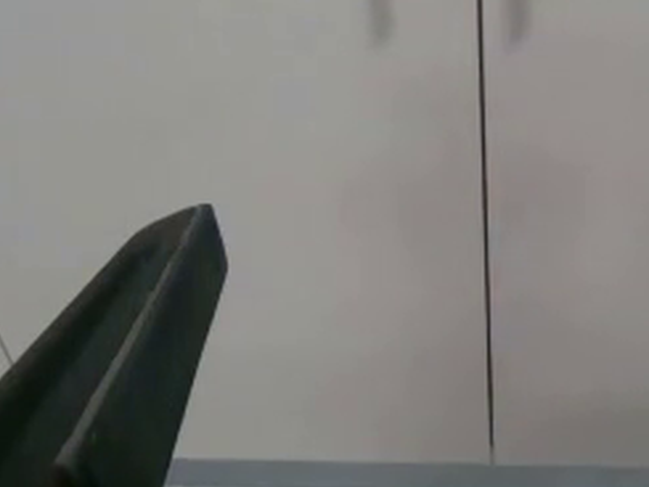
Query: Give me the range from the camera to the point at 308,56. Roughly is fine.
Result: Its depth is about 52 centimetres.
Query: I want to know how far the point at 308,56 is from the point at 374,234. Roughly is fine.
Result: 13 centimetres
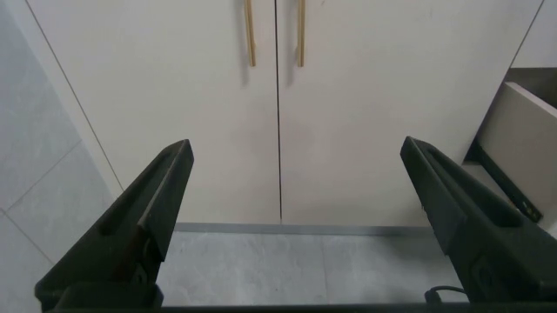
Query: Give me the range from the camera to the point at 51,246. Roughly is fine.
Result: Its depth is about 53 centimetres.
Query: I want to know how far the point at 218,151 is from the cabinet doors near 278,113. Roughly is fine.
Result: 15 centimetres
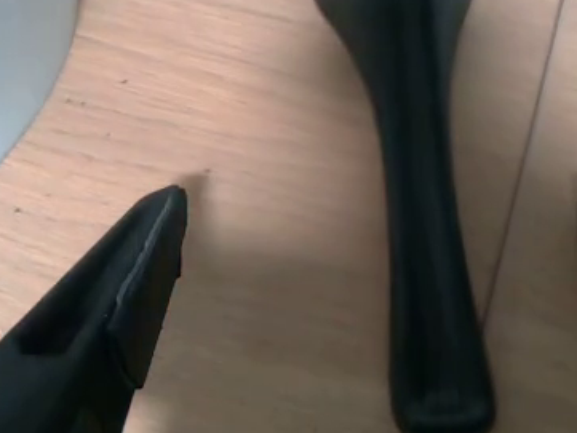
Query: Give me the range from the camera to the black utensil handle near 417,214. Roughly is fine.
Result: Its depth is about 12 centimetres.
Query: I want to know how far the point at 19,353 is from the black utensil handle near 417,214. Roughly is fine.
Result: 8 centimetres
